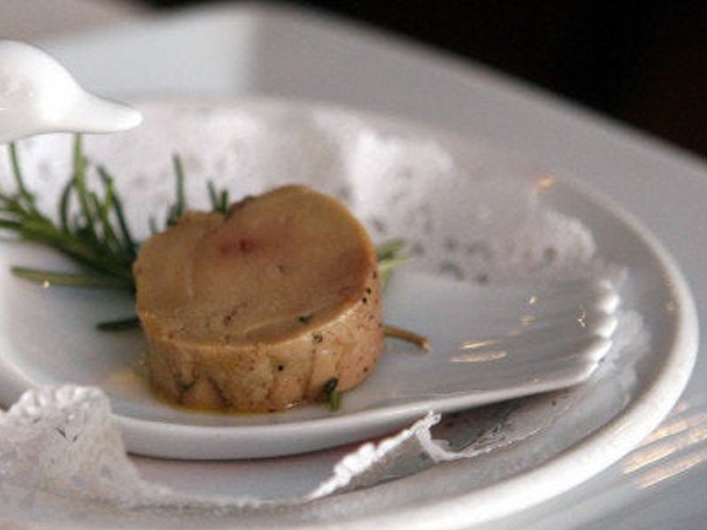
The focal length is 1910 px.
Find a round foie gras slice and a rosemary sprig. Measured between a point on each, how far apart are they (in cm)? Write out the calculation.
Round foie gras slice: pixel (259, 303), depth ≈ 30.5 cm
Rosemary sprig: pixel (107, 231), depth ≈ 34.2 cm
Offset across the image ≈ 2.9 cm
Depth offset = 34.2 - 30.5 = 3.7 cm
Distance = √(offset across the image² + depth offset²) = √(2.9² + 3.7²) = 4.7 cm
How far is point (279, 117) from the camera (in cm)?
38.5
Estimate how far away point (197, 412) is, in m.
0.305
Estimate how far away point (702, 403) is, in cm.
31.9
